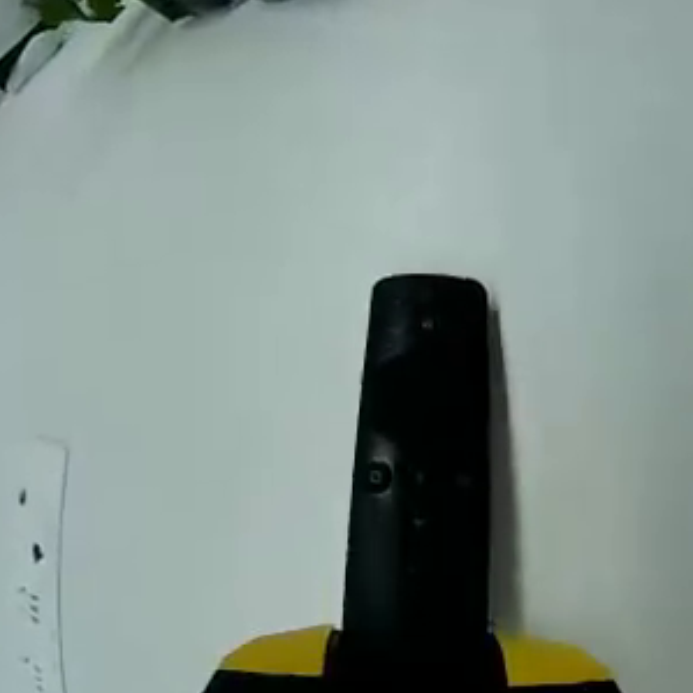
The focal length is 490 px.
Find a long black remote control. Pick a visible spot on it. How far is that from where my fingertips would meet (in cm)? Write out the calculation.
Where the fingertips would meet: at (408, 574), depth ≈ 12.4 cm
Long black remote control: at (416, 624), depth ≈ 10.5 cm
Ahead = object depth - fingertip depth = 10.5 - 12.4 = -1.9 cm
Right of the fingertips ≈ 0.2 cm
Down from the fingertips ≈ 0.5 cm
Total distance = √(ahead² + right² + down²) = √((-1.9)² + 0.2² + 0.5²) = 2.0 cm
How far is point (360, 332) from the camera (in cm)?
17.5
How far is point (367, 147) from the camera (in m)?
0.200
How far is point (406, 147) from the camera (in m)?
0.194
